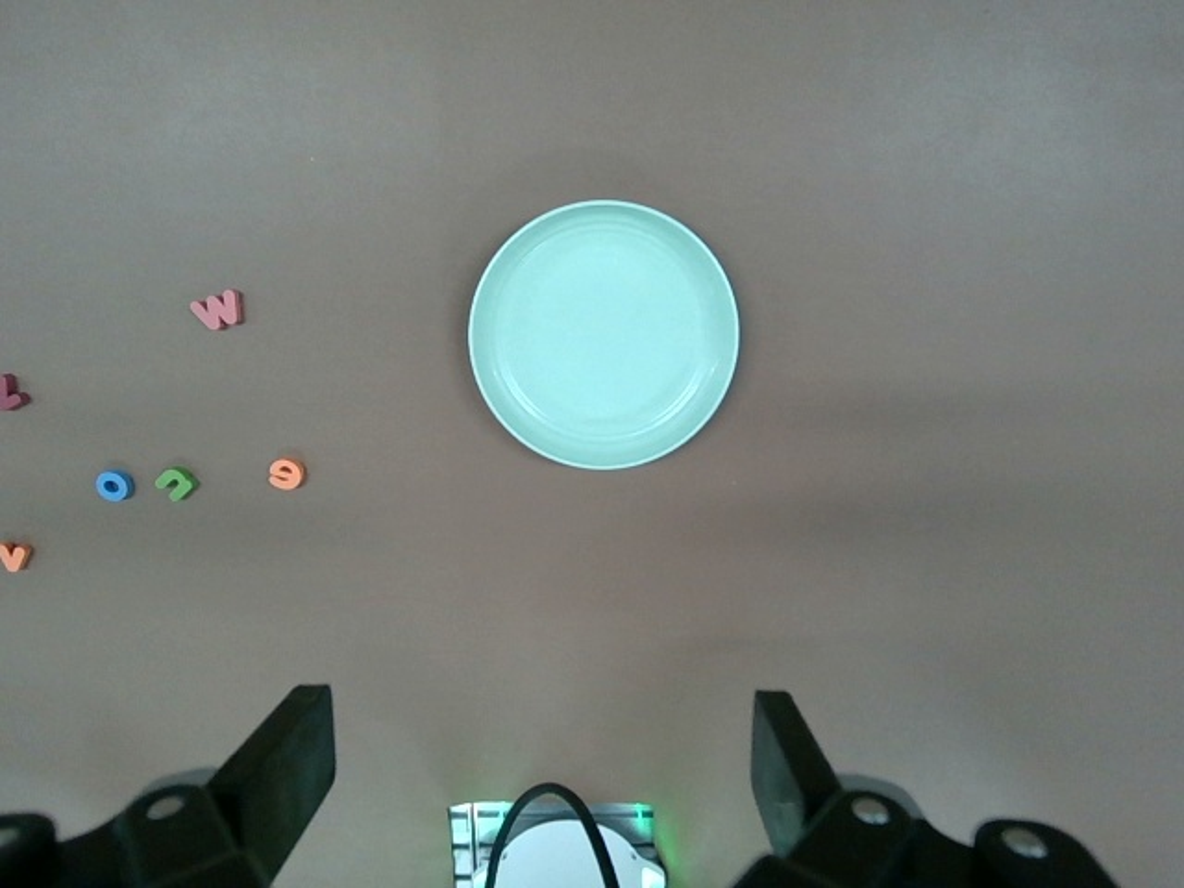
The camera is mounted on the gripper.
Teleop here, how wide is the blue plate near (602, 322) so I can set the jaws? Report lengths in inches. 7.8 inches
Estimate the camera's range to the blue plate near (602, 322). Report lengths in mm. 542 millimetres
